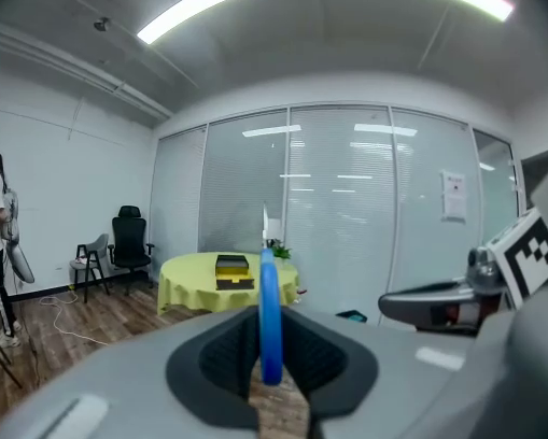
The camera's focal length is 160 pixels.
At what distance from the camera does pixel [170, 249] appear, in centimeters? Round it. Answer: Estimated at 208 cm.
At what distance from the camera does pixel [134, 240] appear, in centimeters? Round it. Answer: Estimated at 199 cm.
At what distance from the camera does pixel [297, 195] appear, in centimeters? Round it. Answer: Estimated at 164 cm.
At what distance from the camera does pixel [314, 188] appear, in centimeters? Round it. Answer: Estimated at 159 cm.
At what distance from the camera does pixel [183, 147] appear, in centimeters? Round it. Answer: Estimated at 209 cm.
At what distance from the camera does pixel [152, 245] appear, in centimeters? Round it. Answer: Estimated at 201 cm.
